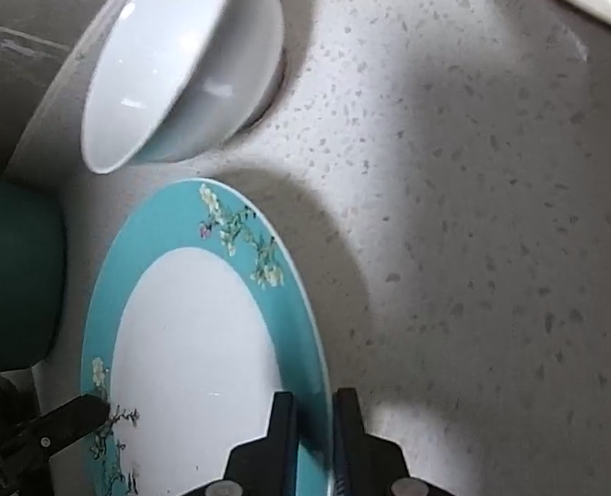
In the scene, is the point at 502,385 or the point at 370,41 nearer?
the point at 502,385

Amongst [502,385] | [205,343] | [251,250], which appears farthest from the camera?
[205,343]

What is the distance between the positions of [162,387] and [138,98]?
5.96 inches

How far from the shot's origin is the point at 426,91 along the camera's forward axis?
0.152 m

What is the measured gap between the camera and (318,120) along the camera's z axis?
0.602ft

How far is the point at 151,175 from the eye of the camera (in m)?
0.274

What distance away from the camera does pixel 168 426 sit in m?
0.196

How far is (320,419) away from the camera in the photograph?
119 millimetres

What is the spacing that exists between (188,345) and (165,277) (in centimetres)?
3.7

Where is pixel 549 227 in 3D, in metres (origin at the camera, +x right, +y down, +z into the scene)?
(0.069, -0.007, 0.116)

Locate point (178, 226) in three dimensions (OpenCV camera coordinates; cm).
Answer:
(-5.7, -1.0, 20.2)

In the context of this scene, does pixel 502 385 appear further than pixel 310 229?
No

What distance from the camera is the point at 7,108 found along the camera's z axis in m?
0.315

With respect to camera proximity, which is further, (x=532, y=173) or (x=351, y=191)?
(x=351, y=191)

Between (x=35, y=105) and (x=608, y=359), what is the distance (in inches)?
15.97

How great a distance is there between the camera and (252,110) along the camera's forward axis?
0.190m

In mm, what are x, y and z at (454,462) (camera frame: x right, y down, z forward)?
(45, 63, 121)

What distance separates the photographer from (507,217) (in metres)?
0.126

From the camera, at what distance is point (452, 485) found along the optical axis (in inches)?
4.70

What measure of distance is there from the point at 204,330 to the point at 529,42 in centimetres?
16.7

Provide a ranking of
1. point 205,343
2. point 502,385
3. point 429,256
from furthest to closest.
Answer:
1. point 205,343
2. point 429,256
3. point 502,385

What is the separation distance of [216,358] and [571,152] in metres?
0.150

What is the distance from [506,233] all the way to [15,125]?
394 mm
